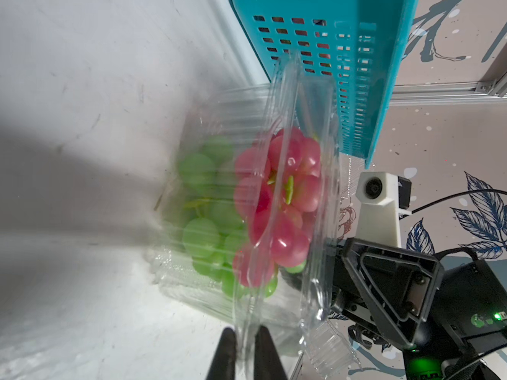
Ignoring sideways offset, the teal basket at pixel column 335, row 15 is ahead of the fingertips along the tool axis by 11.0cm.
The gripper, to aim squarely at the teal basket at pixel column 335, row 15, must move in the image up.
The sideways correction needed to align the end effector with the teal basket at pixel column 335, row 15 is 5.2cm to the right.
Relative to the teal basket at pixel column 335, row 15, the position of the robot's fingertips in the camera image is lower.
